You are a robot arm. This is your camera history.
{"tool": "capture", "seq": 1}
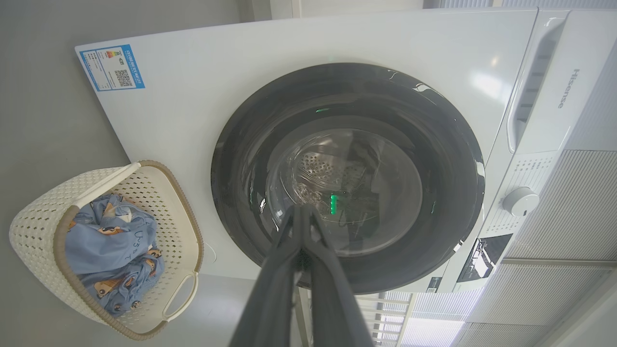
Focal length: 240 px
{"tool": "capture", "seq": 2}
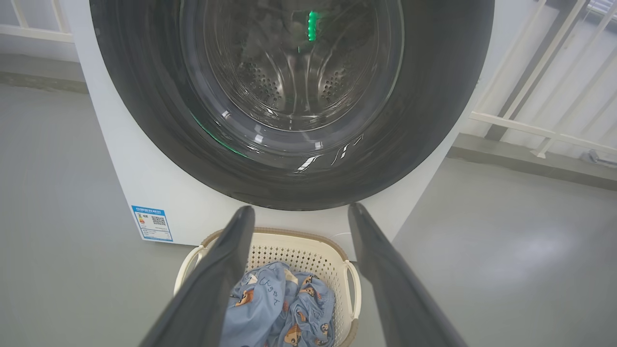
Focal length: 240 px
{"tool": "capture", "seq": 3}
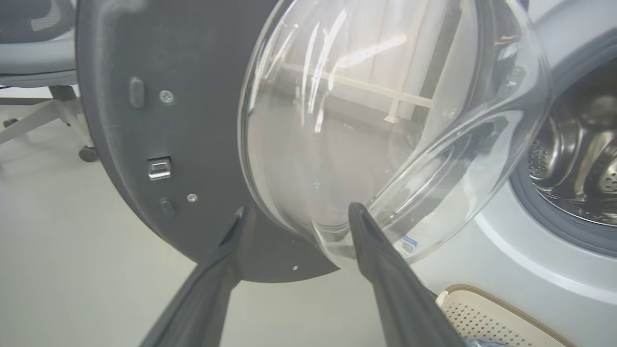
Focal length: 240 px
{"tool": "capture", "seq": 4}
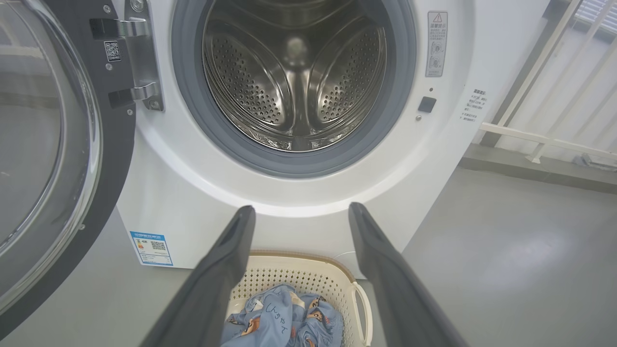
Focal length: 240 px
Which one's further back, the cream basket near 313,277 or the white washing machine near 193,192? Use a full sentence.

In terms of distance to the camera, between the cream basket near 313,277 and the white washing machine near 193,192 the larger belongs to the cream basket.

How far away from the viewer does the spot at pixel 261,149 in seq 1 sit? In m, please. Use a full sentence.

The distance from the camera to the spot at pixel 261,149 in seq 1 is 0.389 m.

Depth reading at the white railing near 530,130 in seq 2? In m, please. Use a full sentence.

The image puts the white railing near 530,130 in seq 2 at a depth of 1.202 m.

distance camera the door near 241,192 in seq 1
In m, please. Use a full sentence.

Along the camera's viewing axis, the door near 241,192 in seq 1 is 0.429 m out.

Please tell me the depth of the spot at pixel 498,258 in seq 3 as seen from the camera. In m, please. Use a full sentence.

As far as I can tell, the spot at pixel 498,258 in seq 3 is 0.438 m from the camera.

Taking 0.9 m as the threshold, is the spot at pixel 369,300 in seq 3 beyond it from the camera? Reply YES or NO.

NO

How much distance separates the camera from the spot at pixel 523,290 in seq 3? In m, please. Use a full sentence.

The spot at pixel 523,290 in seq 3 is at a depth of 0.427 m.

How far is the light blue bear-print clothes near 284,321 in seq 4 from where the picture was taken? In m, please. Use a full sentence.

The image puts the light blue bear-print clothes near 284,321 in seq 4 at a depth of 0.404 m.

